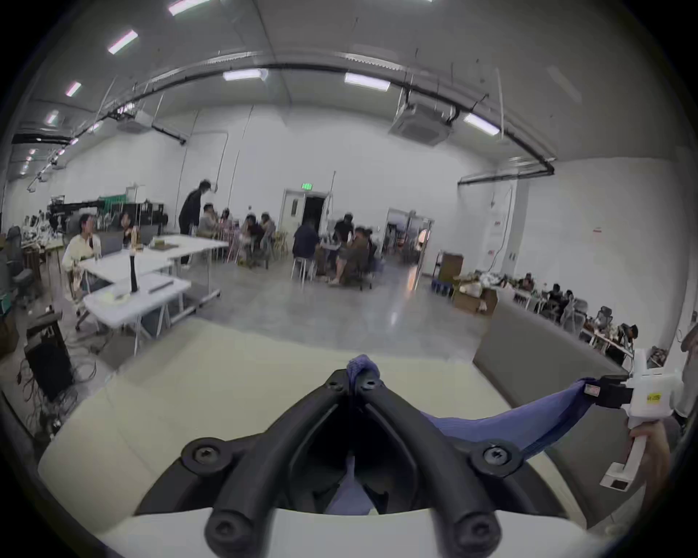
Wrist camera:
Q: Compute the depth of the spot at pixel [197, 152] in camera coordinates. In centimetres, please. No need to be exact. Number only.
A: 534
Q: Compute the depth of the spot at pixel [457, 196] in camera coordinates. In centimetres, please. No need to be exact. Number only.
A: 651
Q: Compute the depth of the spot at pixel [303, 298] in camera coordinates. In centimetres, please. No need to be exact. Number only.
A: 316
Q: Compute the depth of the spot at pixel [386, 135] in camera coordinates. In centimetres, please. No need to be exact. Number only.
A: 588
Q: Compute the depth of the spot at pixel [499, 182] in camera coordinates. In centimetres, please. No need to be exact. Number only.
A: 612
Q: Compute the depth of the spot at pixel [288, 136] in camera coordinates. In centimetres, please. No need to be exact. Number only.
A: 565
Q: I need the actual distance from the spot at pixel [386, 135] to the spot at pixel [303, 298], not the on-screen one. In centimetres, please. No need to be exact. Number only.
A: 619
